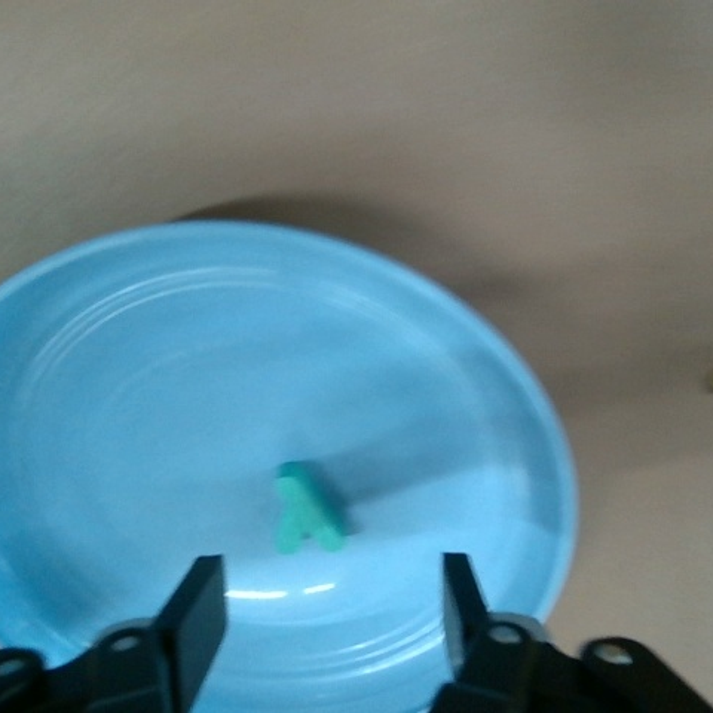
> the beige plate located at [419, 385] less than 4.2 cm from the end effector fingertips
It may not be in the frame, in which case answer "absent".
absent
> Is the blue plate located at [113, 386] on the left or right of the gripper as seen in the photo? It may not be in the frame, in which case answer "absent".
left
